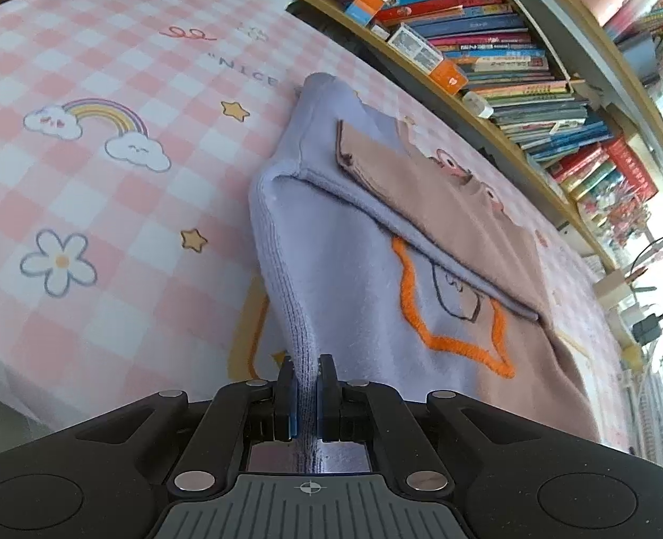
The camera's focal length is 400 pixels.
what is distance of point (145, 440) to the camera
68 mm
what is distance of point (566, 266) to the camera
638 mm
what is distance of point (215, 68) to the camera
323 mm
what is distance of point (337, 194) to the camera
282 mm
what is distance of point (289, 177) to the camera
258 mm
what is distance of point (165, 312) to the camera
183 mm
